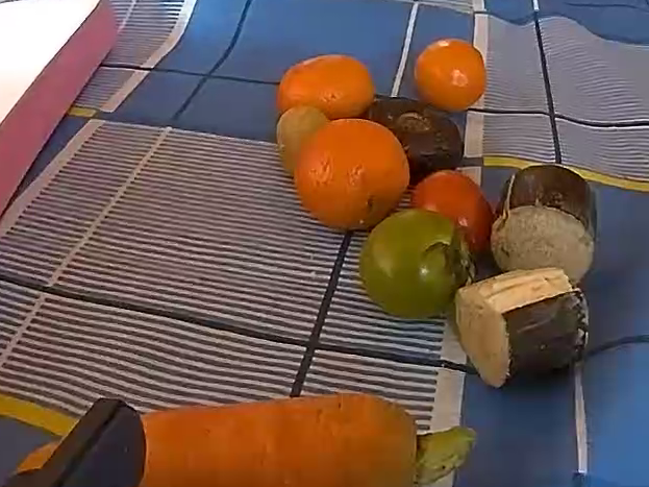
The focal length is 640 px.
Prompt: To slide the small red tomato seen at (449, 193) to the nearest side edge of the photo, which way should it move, right or left?
Response: Right.

Prompt: In a depth map coloured red for near and blue for far, would the carrot be bluer than the biggest orange seen at (351, 165)?
Response: No.

Prompt: If my eyes are on the biggest orange seen at (351, 165) and I'm where the camera is, should I glance left or right to spot the small red tomato seen at (449, 193)?
Response: Right.

Prompt: Measuring distance in pixels from the image's bottom edge, which of the green tomato seen at (415, 259) or the biggest orange seen at (351, 165) is farther?
Response: The biggest orange.

